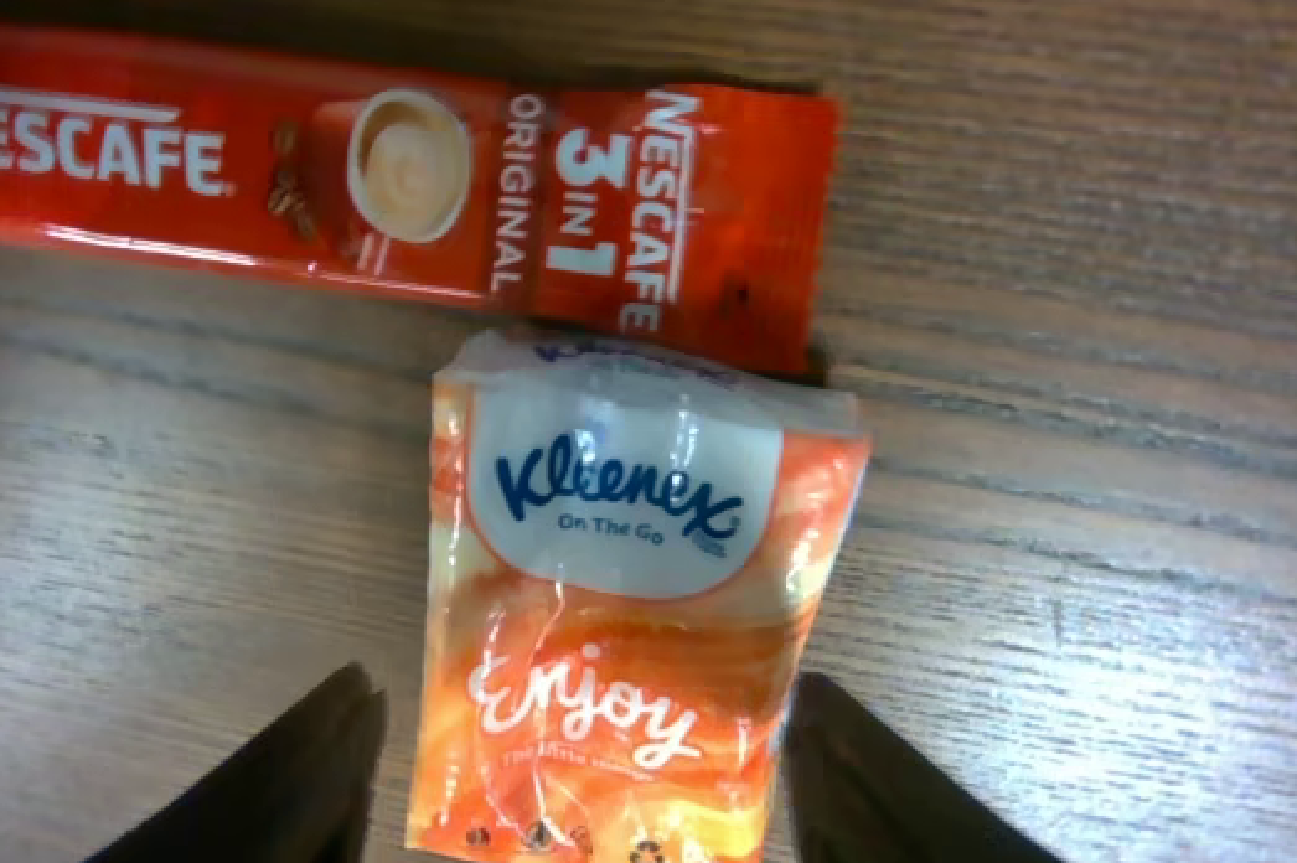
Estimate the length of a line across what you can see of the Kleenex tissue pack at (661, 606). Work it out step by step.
True size ≈ 4.8 cm
Edge pixels: (427, 593), (813, 616)
Apparent size = √((813 − 427)² + (616 − 593)²) = 387 px
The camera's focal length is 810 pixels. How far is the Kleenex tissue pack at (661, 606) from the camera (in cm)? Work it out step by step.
Distance from the camera = focal length × true size / apparent size = 810 × 4.8 / 387 = 10.0 cm
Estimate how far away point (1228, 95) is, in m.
0.097
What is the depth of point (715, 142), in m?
0.102
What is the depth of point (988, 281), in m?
0.107
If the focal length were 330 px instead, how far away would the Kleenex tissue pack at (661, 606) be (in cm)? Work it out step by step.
Distance from the camera = focal length × true size / apparent size = 330 × 4.8 / 387 = 4.1 cm
